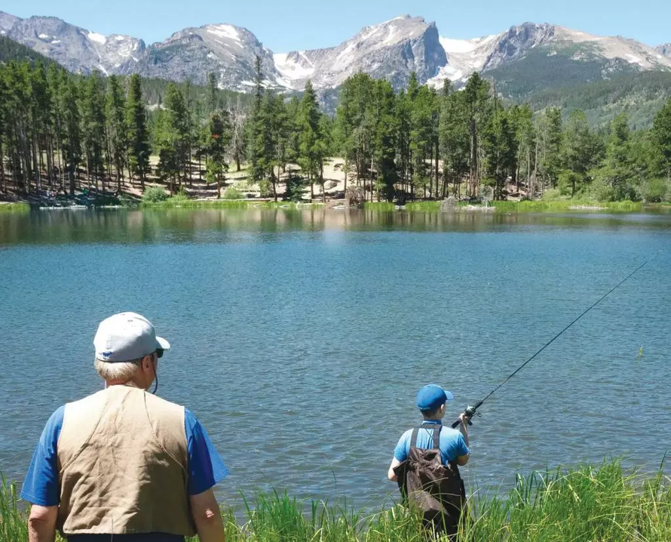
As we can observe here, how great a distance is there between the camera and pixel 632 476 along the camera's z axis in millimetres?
7059

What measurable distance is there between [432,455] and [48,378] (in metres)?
10.8

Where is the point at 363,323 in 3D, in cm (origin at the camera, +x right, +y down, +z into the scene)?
(82, 155, 2008)

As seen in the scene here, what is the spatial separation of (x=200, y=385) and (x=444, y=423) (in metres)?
5.15

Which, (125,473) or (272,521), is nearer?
(125,473)

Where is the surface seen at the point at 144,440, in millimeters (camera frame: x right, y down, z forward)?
(-958, 850, 3438)

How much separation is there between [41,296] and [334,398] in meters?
15.2

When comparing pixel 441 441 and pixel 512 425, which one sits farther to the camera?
pixel 512 425

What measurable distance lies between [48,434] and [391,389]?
1060 centimetres

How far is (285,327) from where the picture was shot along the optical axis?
19.5 meters

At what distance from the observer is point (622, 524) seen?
6156 millimetres

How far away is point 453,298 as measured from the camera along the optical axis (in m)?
24.5

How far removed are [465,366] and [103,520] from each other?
12699 millimetres

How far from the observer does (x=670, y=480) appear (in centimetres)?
885

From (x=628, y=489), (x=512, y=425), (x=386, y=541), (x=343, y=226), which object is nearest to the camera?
(x=386, y=541)

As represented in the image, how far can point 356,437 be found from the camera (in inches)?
435

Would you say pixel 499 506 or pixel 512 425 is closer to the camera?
pixel 499 506

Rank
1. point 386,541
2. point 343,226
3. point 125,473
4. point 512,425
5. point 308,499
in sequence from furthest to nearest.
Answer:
point 343,226 → point 512,425 → point 308,499 → point 386,541 → point 125,473

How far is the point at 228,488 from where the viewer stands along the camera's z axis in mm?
9211

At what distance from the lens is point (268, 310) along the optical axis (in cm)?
2220

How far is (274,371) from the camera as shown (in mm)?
14992

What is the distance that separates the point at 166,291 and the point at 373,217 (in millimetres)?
47850

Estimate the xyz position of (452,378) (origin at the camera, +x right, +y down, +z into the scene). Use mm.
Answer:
(2460, 2267, 14414)
